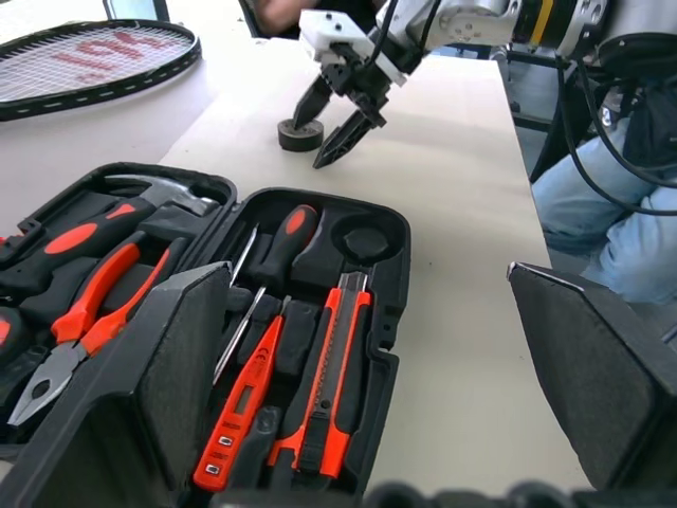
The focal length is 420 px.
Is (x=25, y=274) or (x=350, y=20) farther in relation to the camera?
(x=350, y=20)

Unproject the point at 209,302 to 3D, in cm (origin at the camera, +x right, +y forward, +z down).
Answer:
(-2.7, 8.9, 1.0)

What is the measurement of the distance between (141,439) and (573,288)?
0.253 feet

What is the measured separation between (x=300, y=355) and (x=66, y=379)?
0.430ft

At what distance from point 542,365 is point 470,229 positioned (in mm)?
303

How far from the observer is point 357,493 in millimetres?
197

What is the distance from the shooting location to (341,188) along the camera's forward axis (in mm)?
417

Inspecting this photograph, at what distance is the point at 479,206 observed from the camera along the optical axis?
0.403 metres

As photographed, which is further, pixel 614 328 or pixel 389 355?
pixel 389 355

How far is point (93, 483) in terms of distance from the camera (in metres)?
0.057

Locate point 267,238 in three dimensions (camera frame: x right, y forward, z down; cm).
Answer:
(-5.6, 33.0, -1.3)

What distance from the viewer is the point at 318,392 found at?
233 mm

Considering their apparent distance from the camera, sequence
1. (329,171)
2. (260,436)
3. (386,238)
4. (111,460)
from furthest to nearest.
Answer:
(329,171), (386,238), (260,436), (111,460)

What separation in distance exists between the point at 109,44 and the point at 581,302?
80.7 cm

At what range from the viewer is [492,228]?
1.248 feet

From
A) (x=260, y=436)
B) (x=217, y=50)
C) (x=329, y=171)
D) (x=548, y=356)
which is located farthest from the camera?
(x=217, y=50)

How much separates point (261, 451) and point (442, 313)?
160mm

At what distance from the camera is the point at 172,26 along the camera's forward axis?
73.4cm

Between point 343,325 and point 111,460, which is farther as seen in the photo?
point 343,325

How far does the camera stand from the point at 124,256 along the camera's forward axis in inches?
11.67

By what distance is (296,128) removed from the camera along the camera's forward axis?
473 mm

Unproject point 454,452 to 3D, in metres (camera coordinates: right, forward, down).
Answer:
(0.065, 0.234, 0.111)

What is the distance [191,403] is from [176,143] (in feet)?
1.486
